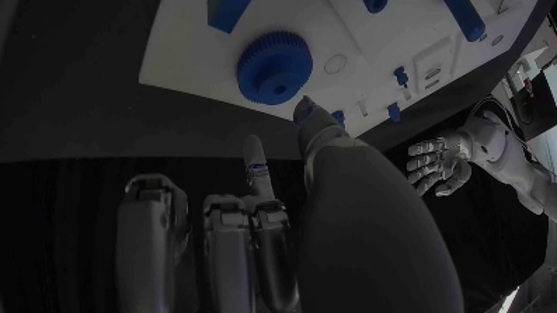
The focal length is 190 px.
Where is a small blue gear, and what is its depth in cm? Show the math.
Position in the image: (271, 70)
Endpoints: (274, 32), (274, 104)
Apparent size = 104 - 32 = 72 px
Physical size ≈ 5.0 cm
Depth = focal length · physical size / apparent size = 190 · 5.0 / 72 = 13.2 cm
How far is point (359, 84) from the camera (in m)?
0.218
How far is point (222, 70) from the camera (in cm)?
13.0
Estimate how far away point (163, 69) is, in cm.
10.1
